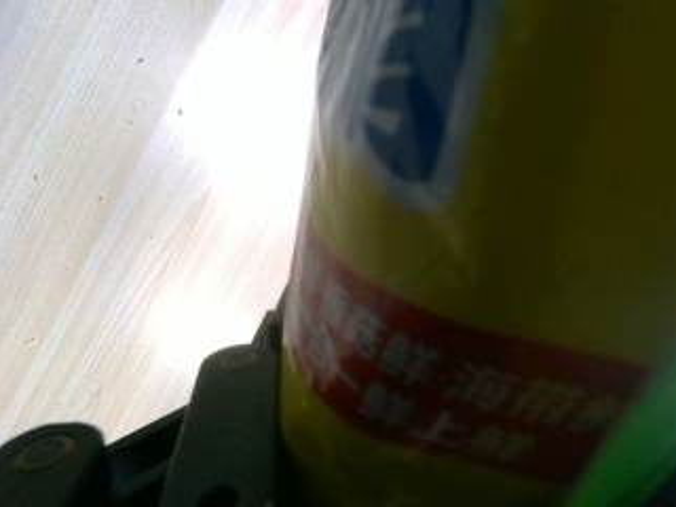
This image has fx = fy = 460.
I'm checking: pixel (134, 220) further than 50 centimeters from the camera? no
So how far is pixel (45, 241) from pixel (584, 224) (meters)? Close to 0.219 meters.
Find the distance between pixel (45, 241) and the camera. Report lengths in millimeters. I'd say 205 millimeters.
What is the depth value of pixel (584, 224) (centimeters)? I'd say 4.6 centimeters.
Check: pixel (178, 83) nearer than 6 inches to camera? no
